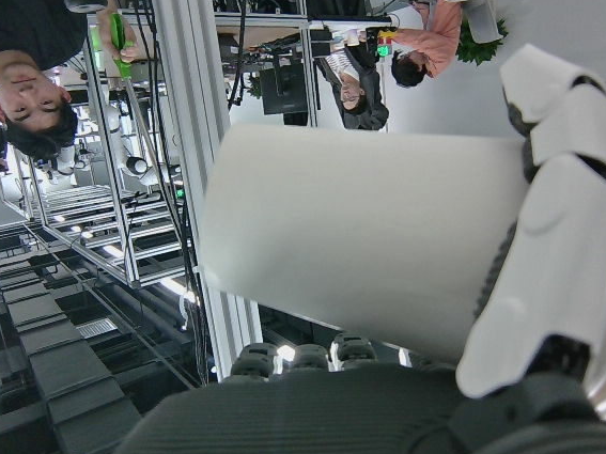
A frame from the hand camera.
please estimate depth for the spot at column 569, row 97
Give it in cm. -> about 9.3cm
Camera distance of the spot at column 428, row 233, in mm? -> about 117mm
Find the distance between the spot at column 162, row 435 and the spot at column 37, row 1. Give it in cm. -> about 157.5cm
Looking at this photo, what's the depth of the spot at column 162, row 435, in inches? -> about 3.5in
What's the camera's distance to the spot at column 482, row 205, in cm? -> about 11.3cm
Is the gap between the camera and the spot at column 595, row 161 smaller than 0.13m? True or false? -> true
